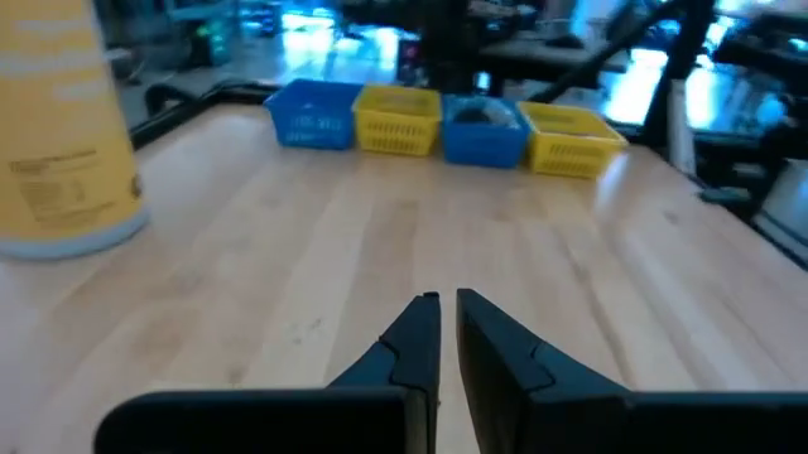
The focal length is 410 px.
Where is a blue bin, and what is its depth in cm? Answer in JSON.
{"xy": [323, 124], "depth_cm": 51.6}
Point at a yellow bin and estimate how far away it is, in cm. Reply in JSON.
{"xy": [388, 117], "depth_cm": 51.4}
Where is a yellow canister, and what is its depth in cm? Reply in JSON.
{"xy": [71, 203], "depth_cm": 29.7}
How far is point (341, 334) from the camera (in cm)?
27.1
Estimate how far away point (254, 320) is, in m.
0.275
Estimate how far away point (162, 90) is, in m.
0.610
